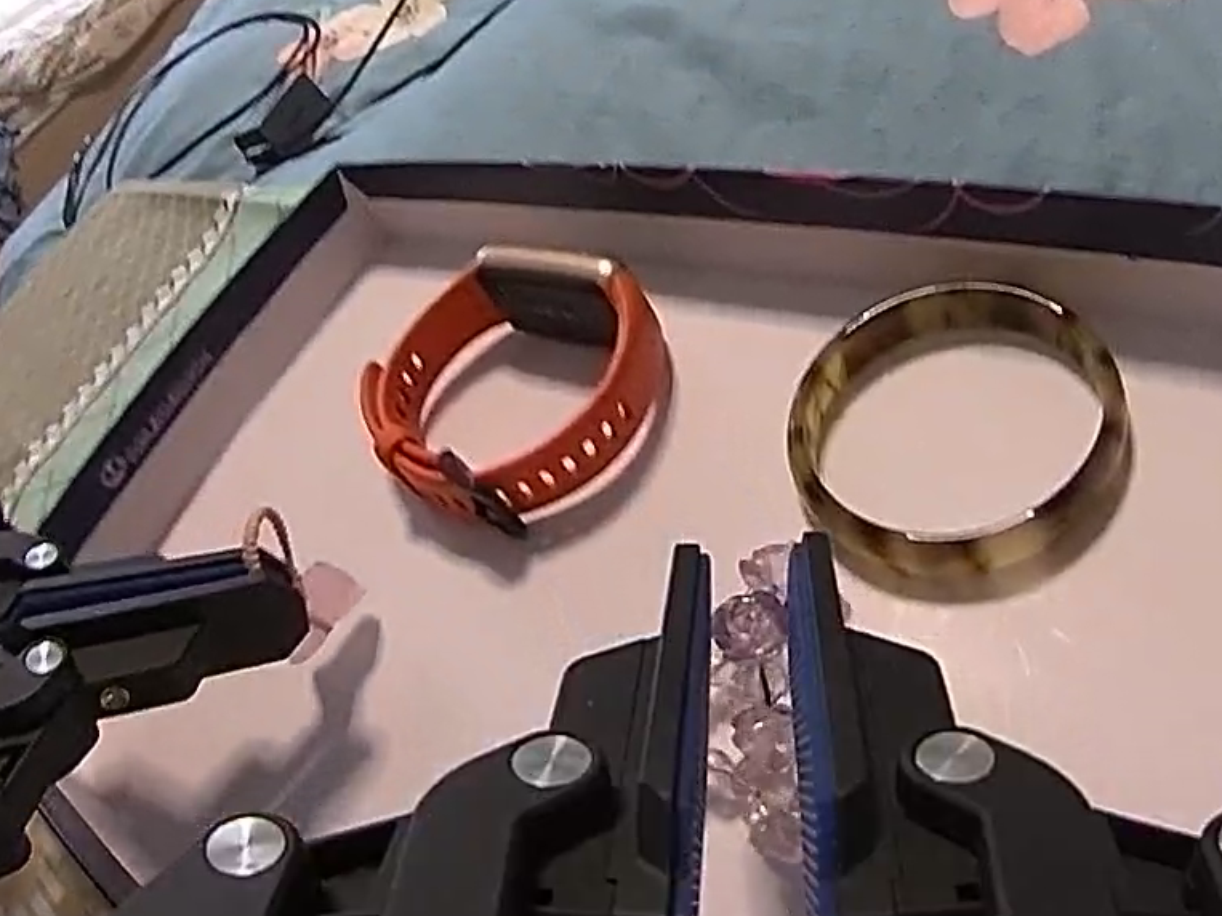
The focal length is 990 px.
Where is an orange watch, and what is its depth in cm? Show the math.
Pixel: (561, 297)
Opposite edges: (414, 492), (628, 274)
Size in pixels = √((628 − 414)² + (492 − 274)²) = 305 px
Actual size ≈ 6.3 cm
Distance = focal length × actual size / size in pixels = 990 × 6.3 / 305 = 20.4 cm
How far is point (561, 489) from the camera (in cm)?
19.1
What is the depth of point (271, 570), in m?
0.16
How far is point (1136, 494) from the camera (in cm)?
15.8
